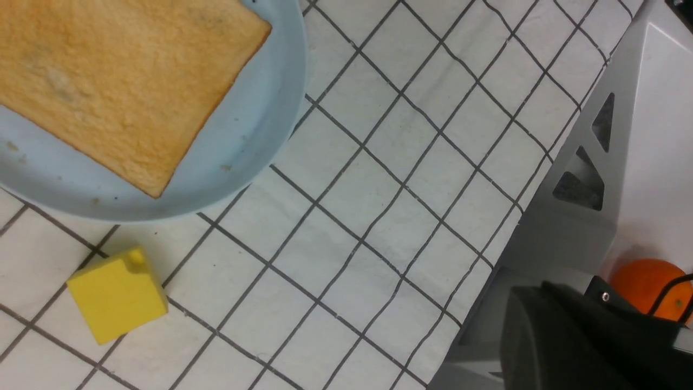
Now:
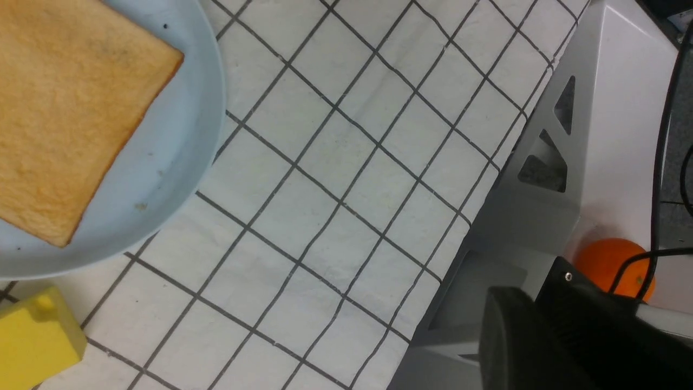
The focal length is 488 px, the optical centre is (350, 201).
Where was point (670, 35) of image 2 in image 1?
out of view
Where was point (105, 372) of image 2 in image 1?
[181, 331]
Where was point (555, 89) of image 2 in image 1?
[603, 93]
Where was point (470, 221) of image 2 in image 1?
[523, 211]
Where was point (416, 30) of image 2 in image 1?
[480, 23]
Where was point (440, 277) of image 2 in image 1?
[495, 265]
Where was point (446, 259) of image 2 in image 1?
[499, 248]
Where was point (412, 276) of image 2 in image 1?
[468, 262]
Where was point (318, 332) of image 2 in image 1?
[377, 310]
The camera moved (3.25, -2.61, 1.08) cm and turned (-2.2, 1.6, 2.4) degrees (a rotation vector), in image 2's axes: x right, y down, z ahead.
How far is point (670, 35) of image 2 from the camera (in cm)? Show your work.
Same point in image 1: out of view, so can't triangulate
Depth ≈ 43.6 cm
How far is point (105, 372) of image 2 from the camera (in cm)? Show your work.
Same point in image 1: (181, 331)
Lens distortion: small
With the camera's turn undone = (181, 331) rotated by (2.2, -1.6, -2.4) degrees = (173, 320)
Disparity in x = 173 − 105 = 68 px
Pixels from centre = 173 − 350 = -177 px
Depth = (focal length × move right − pixels from centre × move ahead) ÷ disparity = (488 × 3.25 − (-177) × 1.08) ÷ 68 = (1586 − (-191.16)) ÷ 68 = 1777.16 ÷ 68 = 26.1 cm
